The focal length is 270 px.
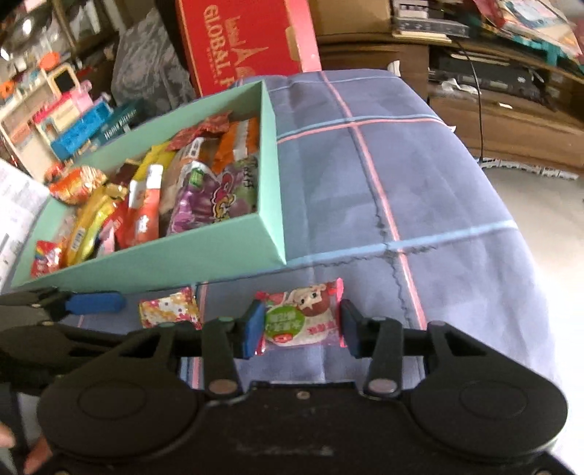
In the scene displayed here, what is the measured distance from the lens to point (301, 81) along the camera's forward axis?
15.94 inches

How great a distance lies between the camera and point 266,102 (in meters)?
0.28

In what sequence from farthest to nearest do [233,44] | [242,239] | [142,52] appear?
[142,52] > [233,44] > [242,239]

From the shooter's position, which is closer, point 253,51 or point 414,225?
point 414,225

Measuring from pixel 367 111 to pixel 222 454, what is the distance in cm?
35.4

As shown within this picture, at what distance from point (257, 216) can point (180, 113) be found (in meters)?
0.27

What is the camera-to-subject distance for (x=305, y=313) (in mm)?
139

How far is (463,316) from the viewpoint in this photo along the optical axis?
0.496 feet

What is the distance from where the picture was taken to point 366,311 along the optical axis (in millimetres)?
166

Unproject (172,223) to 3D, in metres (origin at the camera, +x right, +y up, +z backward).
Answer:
(-0.102, 0.014, -0.197)

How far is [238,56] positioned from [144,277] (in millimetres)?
601

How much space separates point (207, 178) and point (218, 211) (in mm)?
45

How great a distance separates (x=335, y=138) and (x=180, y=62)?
2.905 feet

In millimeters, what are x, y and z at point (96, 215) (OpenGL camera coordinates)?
(-250, 32, -260)

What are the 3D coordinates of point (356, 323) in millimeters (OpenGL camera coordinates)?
(21, -31, -99)

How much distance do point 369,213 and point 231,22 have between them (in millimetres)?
628

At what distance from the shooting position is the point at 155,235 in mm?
222

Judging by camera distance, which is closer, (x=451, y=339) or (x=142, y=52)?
(x=451, y=339)

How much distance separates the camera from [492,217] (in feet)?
0.64

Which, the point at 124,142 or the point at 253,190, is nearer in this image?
the point at 253,190

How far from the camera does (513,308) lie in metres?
0.15

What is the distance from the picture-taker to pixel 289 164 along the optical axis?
267 mm

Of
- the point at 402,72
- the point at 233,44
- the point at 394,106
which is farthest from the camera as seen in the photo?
the point at 402,72
